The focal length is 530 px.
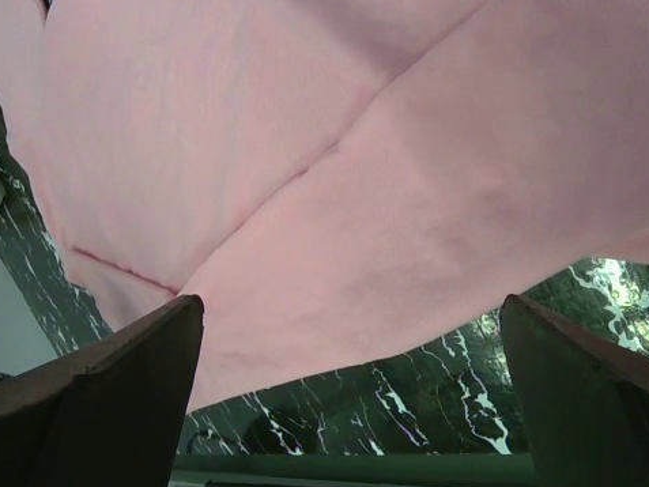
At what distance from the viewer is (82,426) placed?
0.283ft

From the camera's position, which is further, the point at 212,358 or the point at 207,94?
the point at 212,358

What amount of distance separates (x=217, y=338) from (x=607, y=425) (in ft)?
1.286

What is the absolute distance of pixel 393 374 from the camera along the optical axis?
324mm

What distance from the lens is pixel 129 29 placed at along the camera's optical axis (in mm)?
356

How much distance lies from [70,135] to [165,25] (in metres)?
0.206

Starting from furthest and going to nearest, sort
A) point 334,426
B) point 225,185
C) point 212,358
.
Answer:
point 212,358 → point 334,426 → point 225,185

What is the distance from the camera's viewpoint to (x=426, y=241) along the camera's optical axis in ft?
0.810

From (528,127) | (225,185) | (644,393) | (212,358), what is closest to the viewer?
(644,393)

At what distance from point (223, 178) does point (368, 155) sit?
131mm

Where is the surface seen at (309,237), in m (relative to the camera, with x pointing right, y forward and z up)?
(-0.008, 0.314, 0.004)

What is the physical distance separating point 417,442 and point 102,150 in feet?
1.114

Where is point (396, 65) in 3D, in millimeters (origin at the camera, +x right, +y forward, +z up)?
(32, 230, 78)

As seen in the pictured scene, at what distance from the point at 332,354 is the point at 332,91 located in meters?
0.165

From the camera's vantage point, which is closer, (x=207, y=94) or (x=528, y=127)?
(x=528, y=127)

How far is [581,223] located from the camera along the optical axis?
17.5 cm

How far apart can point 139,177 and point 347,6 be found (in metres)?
0.257

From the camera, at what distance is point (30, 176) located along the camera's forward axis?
0.584 meters

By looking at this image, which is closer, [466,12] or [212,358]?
[466,12]

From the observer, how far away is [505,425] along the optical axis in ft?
0.918

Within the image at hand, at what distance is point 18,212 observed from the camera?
68.6 cm

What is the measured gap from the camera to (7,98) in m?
0.549

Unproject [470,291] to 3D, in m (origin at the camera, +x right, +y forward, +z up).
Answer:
(0.062, 0.222, -0.020)
